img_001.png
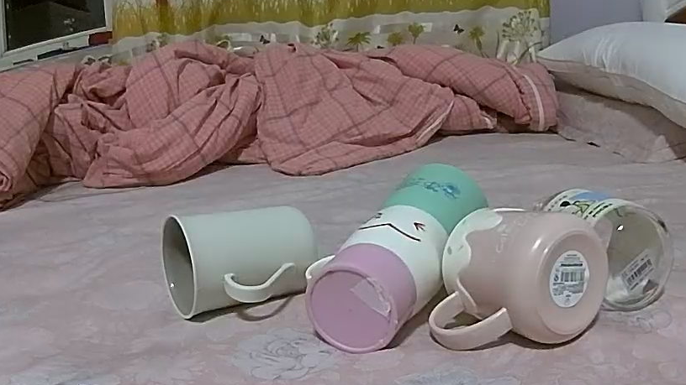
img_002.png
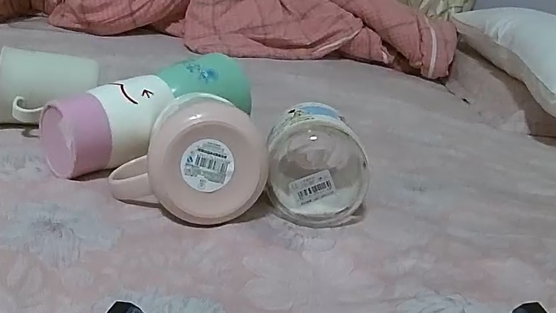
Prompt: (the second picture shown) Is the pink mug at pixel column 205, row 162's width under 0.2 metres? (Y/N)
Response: Y

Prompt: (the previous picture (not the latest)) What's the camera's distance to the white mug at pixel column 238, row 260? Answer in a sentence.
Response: Seen from the camera, the white mug at pixel column 238, row 260 lies at a depth of 0.378 metres.

